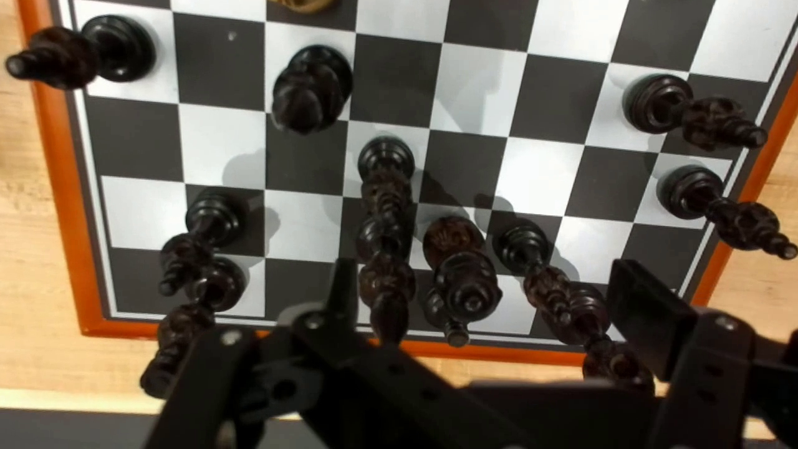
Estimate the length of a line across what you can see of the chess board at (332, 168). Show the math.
Actual size: about 36.9 cm
Edge pixels: (50, 168), (769, 168)
Size in the image = 769 - 50 = 719 px
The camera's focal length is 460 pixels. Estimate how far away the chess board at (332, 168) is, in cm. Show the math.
Distance from the camera = focal length * actual size / size in the image = 460 * 36.9 / 719 = 23.6 cm
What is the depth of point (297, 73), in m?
0.158
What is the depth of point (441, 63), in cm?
21.1
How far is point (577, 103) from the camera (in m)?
0.221
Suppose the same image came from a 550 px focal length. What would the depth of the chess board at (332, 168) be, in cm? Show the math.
Distance from the camera = focal length * actual size / size in the image = 550 * 36.9 / 719 = 28.2 cm
